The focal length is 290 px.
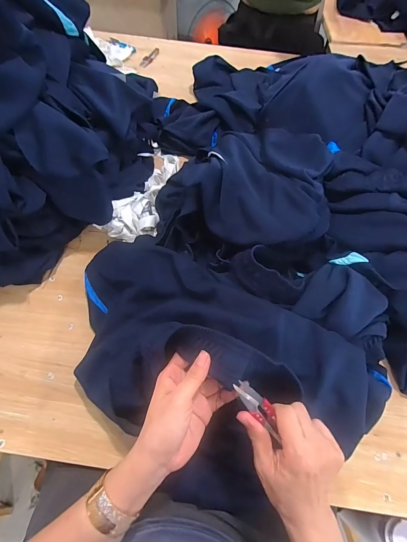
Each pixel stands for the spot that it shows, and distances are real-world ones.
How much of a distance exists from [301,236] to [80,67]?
1.708 feet

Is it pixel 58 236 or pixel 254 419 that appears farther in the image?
pixel 58 236

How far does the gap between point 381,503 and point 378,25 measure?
1464 mm

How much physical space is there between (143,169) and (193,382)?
0.504 meters

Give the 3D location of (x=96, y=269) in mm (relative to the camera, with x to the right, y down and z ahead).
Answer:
(-200, -3, 541)

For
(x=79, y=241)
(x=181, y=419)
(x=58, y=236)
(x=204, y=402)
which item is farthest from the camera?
(x=79, y=241)

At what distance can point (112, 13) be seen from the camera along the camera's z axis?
5.248 ft

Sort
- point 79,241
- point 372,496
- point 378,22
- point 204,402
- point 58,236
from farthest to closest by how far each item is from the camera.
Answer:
point 378,22, point 79,241, point 58,236, point 372,496, point 204,402

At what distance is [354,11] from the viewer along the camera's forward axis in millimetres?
1089

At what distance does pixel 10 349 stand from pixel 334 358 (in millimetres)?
522

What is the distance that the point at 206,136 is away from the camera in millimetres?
685

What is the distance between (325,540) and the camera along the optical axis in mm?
275

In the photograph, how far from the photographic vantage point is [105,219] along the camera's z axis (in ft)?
1.803

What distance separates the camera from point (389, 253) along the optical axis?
1.410 ft

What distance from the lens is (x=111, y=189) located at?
55.7 cm

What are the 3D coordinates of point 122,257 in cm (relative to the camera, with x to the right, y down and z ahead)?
(-15.1, -2.5, 53.4)

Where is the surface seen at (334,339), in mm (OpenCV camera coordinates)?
(185, 97, 405)

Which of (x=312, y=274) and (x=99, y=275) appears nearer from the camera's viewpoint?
(x=312, y=274)

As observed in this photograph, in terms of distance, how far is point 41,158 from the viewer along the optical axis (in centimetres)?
43.2

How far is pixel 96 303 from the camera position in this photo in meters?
0.514

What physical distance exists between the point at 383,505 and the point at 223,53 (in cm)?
115.1

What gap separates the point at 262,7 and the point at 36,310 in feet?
3.636

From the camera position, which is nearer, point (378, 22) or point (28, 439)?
point (28, 439)
